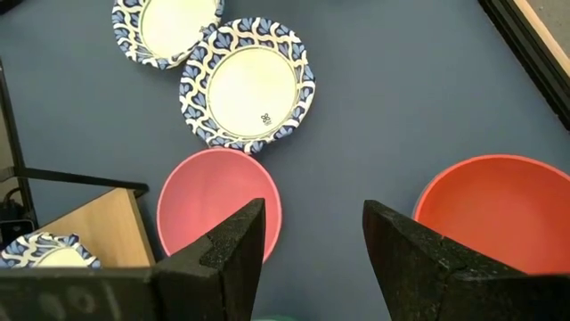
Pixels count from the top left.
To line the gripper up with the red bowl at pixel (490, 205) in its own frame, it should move 20.6 centimetres right and 9.4 centimetres down.
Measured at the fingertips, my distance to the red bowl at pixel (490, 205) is 28.5 centimetres.
